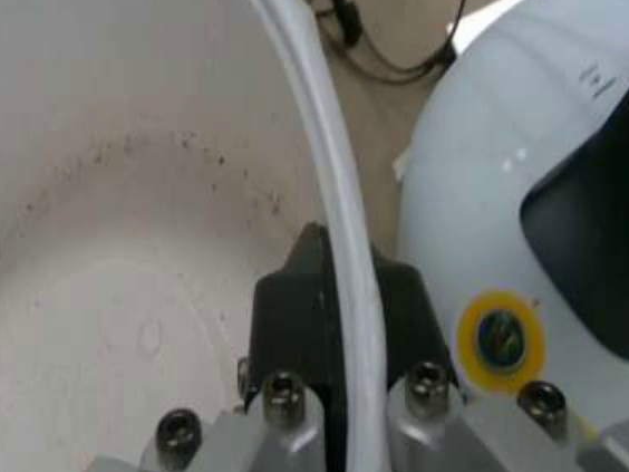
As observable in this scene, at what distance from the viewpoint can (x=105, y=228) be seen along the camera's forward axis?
234 millimetres

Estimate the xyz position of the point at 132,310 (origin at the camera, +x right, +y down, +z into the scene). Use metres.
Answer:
(-0.076, 0.023, 0.222)

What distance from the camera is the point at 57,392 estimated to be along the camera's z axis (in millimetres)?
220

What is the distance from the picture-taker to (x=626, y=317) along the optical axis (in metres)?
0.55

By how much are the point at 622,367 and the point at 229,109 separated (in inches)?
19.03

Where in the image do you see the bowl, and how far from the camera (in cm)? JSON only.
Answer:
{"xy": [29, 201], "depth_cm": 23.9}

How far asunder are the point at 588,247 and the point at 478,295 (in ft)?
0.39

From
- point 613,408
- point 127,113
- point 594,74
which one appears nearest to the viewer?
point 127,113

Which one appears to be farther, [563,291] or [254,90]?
[563,291]

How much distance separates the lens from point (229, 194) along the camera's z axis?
0.22 meters

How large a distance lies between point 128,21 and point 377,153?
79.0 centimetres

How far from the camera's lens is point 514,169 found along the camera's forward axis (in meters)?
0.63

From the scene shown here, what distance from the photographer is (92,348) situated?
222 mm

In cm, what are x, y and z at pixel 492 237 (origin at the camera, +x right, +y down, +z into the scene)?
(19.4, 0.1, 60.9)

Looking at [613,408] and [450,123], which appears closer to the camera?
[613,408]

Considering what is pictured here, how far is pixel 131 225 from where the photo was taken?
0.23m

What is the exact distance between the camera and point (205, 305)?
0.21 m

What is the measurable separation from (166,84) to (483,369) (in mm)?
442
